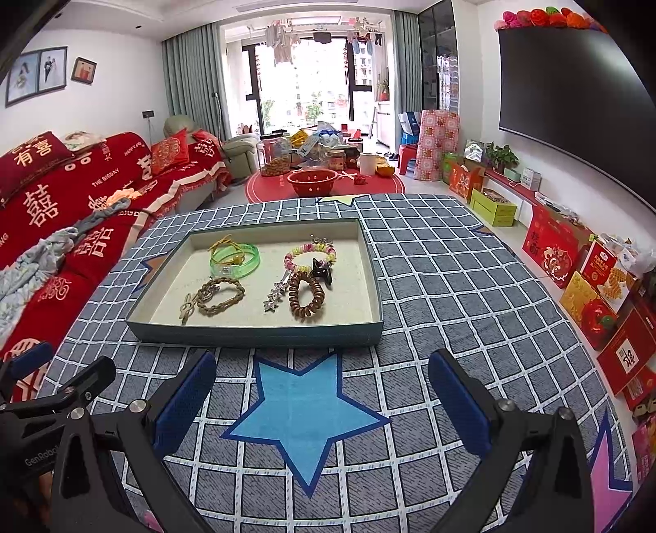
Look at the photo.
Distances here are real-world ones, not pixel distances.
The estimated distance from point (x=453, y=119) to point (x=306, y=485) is 2.767 metres.
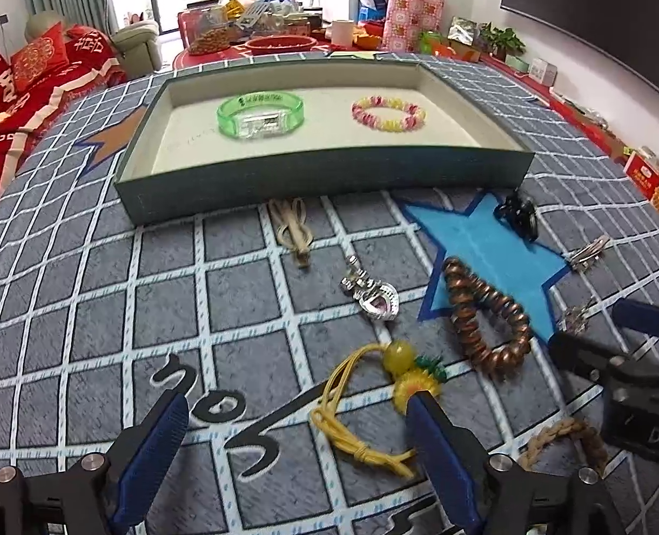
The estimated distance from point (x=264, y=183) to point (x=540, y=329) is 0.174 metres.
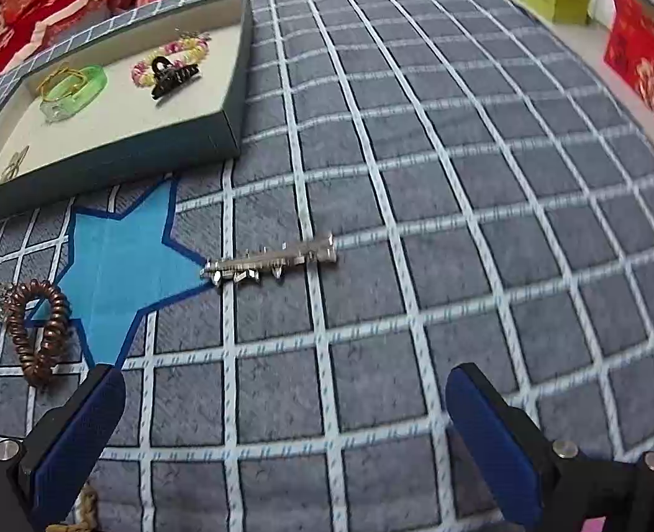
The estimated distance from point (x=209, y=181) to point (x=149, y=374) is 0.108 metres.
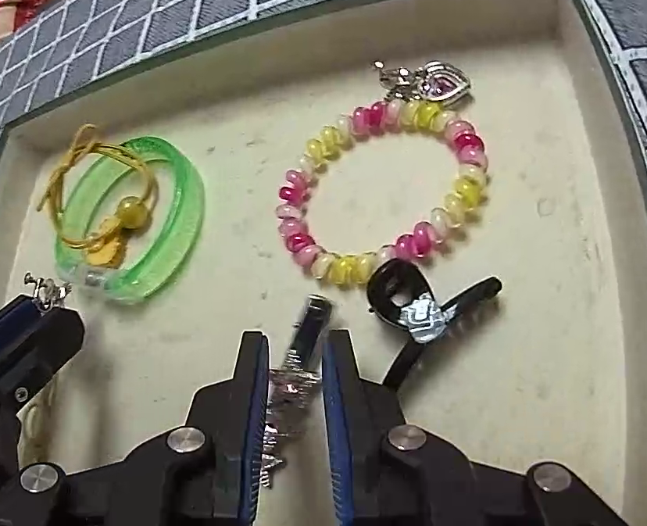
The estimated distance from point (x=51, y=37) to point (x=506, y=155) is 0.374 metres.
